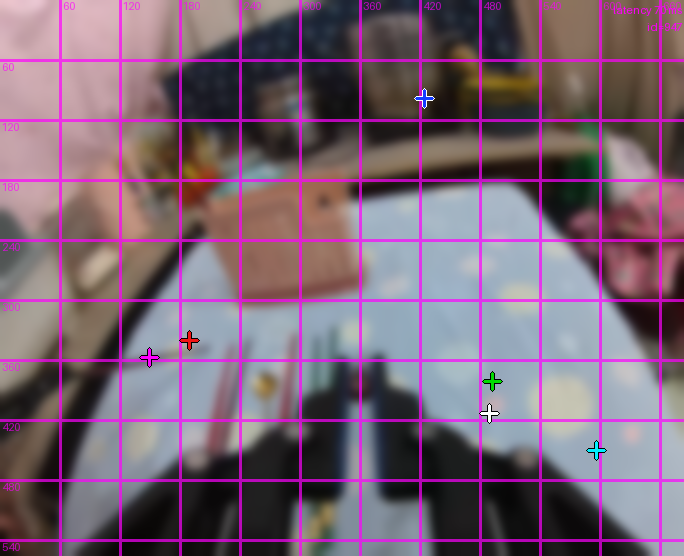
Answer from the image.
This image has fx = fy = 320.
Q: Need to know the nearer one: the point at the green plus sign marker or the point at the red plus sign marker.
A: the point at the green plus sign marker
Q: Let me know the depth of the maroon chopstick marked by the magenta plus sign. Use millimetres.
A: ~413 millimeters
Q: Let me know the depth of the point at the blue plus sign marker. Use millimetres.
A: ~782 millimeters
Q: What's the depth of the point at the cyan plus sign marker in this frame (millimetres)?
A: ~174 millimeters
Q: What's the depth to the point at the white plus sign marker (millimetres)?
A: ~239 millimeters
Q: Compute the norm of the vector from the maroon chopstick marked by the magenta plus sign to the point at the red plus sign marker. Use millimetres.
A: ~73 millimeters
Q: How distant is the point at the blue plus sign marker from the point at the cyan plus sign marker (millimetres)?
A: ~881 millimeters
